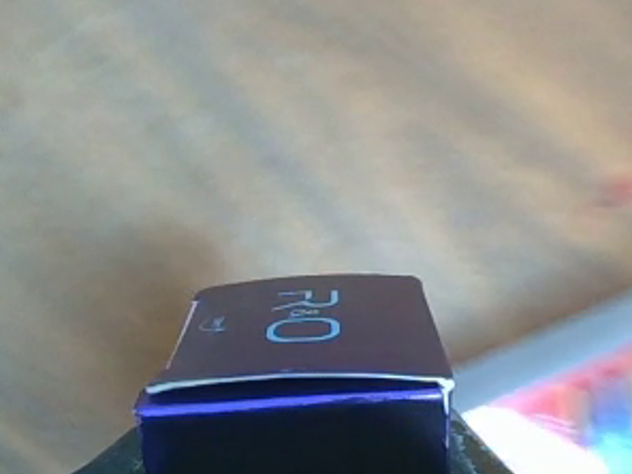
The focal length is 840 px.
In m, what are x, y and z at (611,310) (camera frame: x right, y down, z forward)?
(0.094, 0.023, 0.258)

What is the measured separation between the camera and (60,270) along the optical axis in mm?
224

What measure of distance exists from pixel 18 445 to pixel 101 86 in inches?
3.84

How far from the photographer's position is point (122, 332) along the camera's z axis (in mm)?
228

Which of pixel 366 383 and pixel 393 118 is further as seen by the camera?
pixel 393 118

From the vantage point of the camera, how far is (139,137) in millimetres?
228

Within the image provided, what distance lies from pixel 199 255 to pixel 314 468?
133 millimetres

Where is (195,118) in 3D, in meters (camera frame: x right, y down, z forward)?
(-0.033, -0.032, 0.231)

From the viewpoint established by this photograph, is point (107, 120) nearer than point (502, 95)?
Yes

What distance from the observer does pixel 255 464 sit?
0.346 ft

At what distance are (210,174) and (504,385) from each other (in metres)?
0.10

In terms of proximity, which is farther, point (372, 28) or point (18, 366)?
point (372, 28)

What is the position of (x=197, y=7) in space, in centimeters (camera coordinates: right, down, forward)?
(-3.2, -6.2, 23.1)

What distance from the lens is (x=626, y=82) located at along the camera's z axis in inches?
10.35

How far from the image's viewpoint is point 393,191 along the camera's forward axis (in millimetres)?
245

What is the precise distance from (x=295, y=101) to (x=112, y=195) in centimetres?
5.7

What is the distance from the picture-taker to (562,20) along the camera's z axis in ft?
0.84

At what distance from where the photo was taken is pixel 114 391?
0.23 m

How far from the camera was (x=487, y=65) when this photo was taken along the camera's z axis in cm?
25.2

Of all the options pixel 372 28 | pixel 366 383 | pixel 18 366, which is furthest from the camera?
pixel 372 28

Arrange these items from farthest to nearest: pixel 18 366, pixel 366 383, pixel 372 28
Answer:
pixel 372 28 → pixel 18 366 → pixel 366 383

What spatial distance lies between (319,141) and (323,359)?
0.441 ft

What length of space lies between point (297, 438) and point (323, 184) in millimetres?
141
